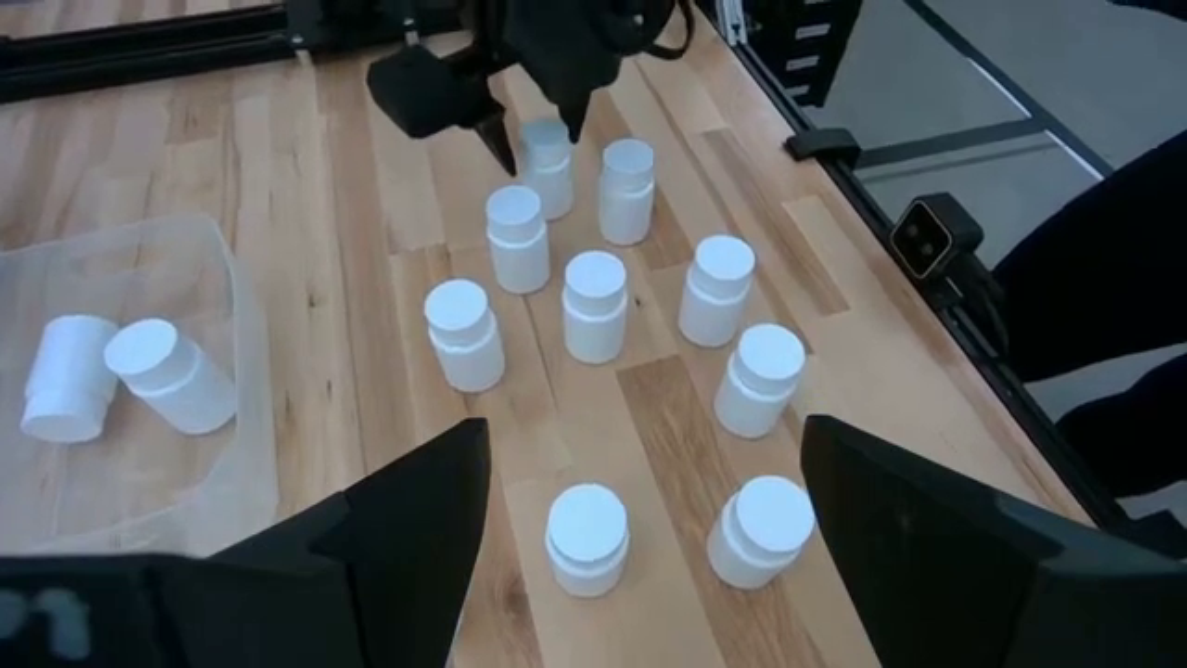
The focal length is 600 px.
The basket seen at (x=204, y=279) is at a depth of 43.8 centimetres.
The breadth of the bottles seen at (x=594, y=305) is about 3.8 centimetres.
